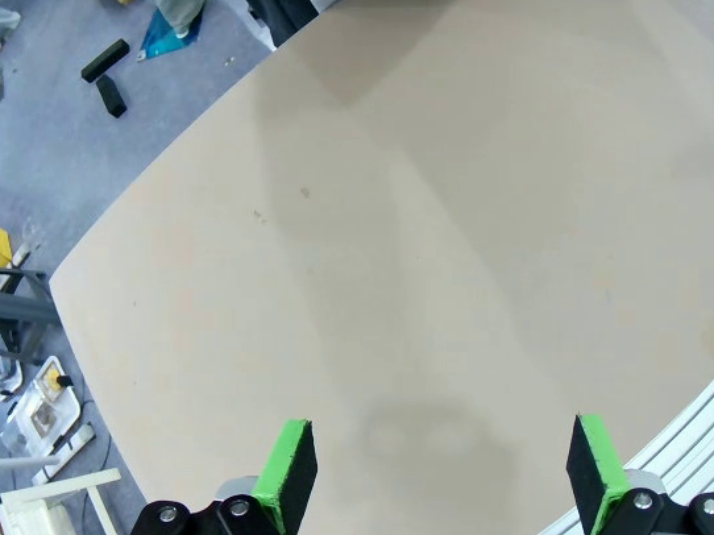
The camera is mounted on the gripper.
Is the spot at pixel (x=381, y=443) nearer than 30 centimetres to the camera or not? Nope
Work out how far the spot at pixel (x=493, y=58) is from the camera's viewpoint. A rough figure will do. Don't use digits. Forty-six centimetres
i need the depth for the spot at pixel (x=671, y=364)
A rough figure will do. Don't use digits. Thirty-six centimetres
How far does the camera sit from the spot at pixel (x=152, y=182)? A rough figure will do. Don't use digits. Fifty-five centimetres
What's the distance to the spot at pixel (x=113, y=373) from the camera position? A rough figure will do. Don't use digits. Fifty-two centimetres
